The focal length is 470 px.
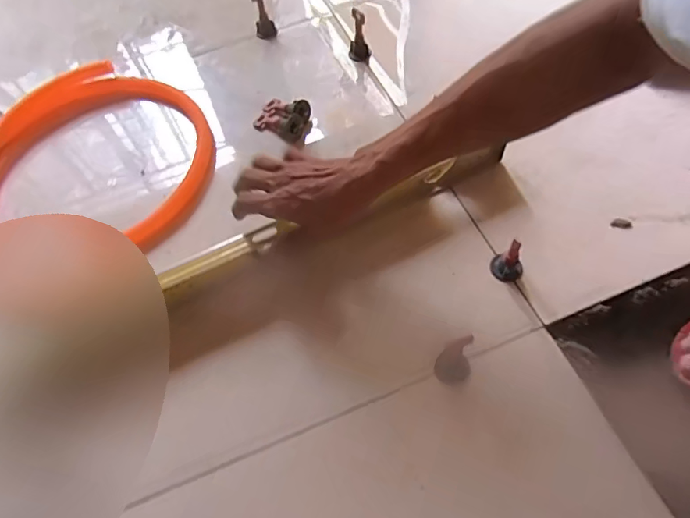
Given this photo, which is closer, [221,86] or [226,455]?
[226,455]

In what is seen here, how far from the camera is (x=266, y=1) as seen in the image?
0.736 m

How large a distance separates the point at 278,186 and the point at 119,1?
68.9 cm

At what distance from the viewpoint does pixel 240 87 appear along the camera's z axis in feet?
2.306

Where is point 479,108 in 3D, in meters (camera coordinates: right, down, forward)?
(0.096, -0.107, 0.335)

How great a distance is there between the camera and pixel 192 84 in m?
0.713

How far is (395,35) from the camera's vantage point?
81.5 cm

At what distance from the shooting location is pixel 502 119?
0.336m

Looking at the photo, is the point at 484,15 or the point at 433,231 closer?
the point at 433,231

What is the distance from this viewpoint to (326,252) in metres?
0.531

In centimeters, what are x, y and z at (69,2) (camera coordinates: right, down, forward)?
(-51.5, -47.9, 87.8)

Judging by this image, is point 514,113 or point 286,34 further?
point 286,34

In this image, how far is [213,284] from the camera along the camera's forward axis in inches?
20.93

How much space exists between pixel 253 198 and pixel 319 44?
384mm

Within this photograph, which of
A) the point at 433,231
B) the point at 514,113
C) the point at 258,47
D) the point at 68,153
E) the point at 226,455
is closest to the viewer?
the point at 514,113

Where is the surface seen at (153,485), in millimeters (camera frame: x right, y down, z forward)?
(-175, 207, 429)

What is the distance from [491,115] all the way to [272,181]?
21.1cm

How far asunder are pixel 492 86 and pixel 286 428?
344mm

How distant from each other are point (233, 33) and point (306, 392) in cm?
61.0

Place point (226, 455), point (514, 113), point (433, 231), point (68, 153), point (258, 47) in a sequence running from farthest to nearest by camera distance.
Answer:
1. point (258, 47)
2. point (68, 153)
3. point (433, 231)
4. point (226, 455)
5. point (514, 113)

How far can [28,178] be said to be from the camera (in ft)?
2.054

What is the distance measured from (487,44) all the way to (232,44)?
1.356 feet

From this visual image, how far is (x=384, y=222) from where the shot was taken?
1.824 ft
